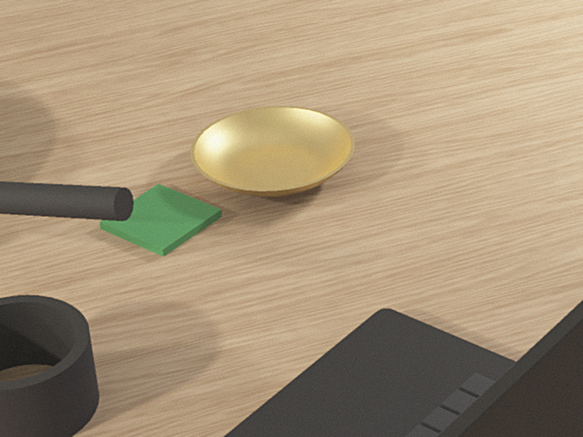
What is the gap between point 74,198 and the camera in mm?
1060

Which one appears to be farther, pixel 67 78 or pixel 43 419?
pixel 67 78

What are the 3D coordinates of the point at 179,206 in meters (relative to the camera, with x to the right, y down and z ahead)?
(-0.078, -0.009, 1.157)

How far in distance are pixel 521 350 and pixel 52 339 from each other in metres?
0.29

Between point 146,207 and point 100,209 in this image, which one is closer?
point 100,209

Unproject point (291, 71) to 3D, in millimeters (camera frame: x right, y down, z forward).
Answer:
(0, -118, 1326)

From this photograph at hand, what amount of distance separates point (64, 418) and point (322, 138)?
13.68 inches

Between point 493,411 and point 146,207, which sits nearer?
point 493,411

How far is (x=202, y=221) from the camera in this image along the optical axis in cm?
113.9

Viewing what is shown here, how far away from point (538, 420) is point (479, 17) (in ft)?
2.38

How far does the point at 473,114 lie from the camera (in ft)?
4.11

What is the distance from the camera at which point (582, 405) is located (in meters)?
0.75

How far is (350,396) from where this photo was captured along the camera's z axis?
3.163 ft

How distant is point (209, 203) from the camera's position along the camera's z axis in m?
1.17

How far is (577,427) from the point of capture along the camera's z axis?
754 millimetres

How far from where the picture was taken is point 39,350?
1019 mm

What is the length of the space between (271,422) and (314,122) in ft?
1.10

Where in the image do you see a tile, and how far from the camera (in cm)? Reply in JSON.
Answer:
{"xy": [163, 220], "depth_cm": 114.3}
